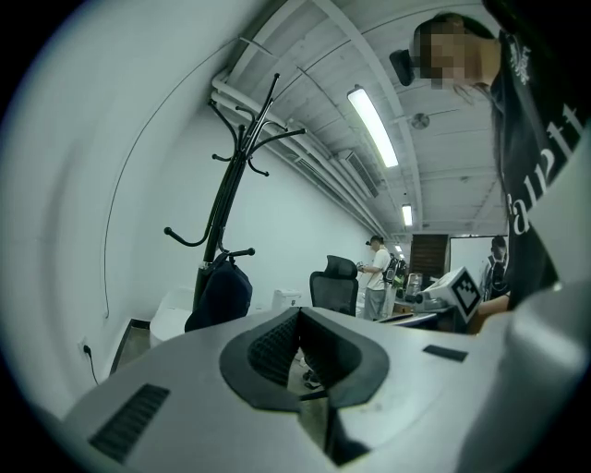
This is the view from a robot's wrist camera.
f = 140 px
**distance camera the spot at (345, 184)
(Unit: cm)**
That's 244.6 centimetres.

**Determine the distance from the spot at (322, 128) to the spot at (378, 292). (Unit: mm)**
Roughly 2622 millimetres in a straight line.

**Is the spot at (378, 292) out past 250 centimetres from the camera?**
no

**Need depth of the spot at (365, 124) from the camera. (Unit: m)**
Around 1.226 metres.

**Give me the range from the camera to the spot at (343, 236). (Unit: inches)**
Approximately 127.9 inches.

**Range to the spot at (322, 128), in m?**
Somewhere near 1.735 metres.

